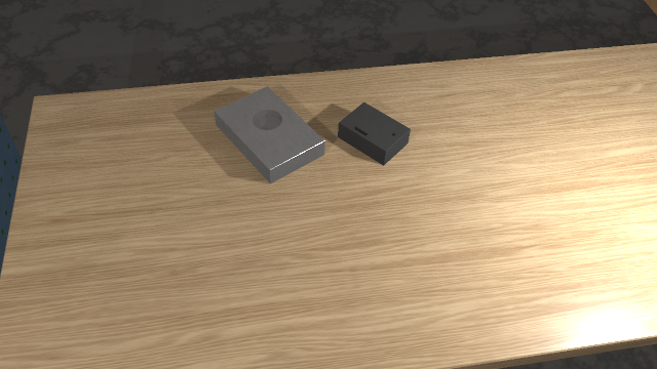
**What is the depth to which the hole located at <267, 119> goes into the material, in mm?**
16

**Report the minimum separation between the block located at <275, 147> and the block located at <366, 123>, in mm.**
47

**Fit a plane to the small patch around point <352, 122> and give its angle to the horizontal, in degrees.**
1

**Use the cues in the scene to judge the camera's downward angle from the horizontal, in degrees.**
50

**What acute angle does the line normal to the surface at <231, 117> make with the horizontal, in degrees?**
90

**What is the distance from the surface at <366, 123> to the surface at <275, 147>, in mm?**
172

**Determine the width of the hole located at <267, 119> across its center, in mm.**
53

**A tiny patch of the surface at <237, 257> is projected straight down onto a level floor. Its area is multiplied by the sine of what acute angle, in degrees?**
90

